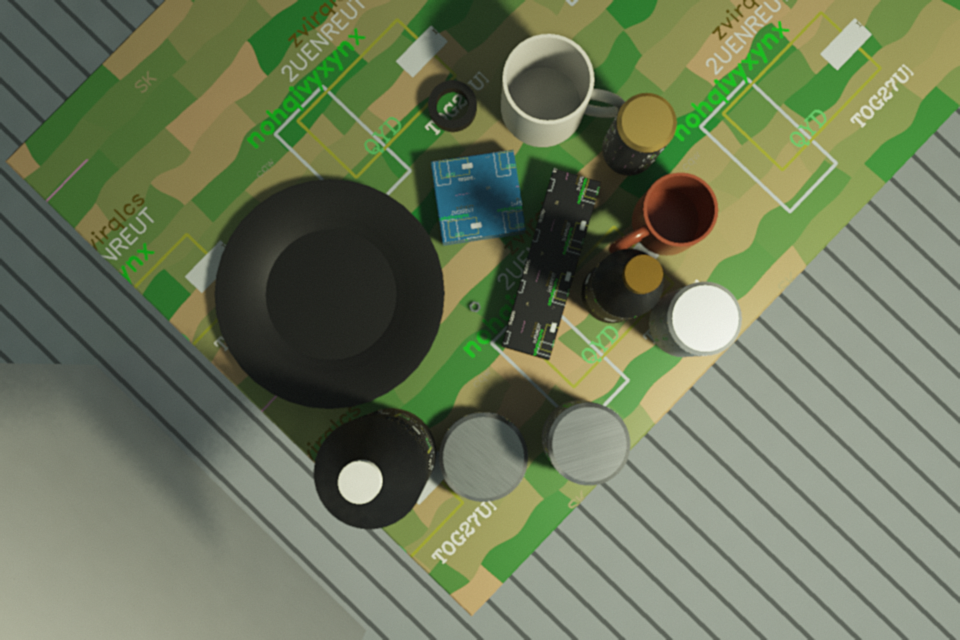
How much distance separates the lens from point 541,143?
1.16 m

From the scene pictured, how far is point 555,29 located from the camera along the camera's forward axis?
1179 millimetres

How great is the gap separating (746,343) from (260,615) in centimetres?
95.9

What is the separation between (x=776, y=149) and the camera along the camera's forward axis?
1174mm

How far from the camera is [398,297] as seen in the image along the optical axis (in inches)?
45.78

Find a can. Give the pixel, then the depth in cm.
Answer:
(696,320), 104.4 cm

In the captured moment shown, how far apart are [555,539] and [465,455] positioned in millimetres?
986

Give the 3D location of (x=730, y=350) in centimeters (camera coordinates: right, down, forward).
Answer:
(44.1, 5.4, 208.2)

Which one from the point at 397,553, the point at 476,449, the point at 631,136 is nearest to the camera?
the point at 631,136

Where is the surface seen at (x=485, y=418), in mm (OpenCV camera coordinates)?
(5, 94, 1127)

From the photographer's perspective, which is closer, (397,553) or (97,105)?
(97,105)

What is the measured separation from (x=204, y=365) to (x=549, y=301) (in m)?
1.10

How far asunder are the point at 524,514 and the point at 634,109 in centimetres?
40.4

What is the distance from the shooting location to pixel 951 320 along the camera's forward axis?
6.838 feet

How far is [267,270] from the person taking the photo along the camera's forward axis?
1164mm

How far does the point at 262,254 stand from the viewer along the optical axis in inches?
45.70

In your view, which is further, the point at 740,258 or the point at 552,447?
the point at 740,258

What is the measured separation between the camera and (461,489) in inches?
44.27

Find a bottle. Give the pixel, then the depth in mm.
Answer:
(375, 468), 854 mm
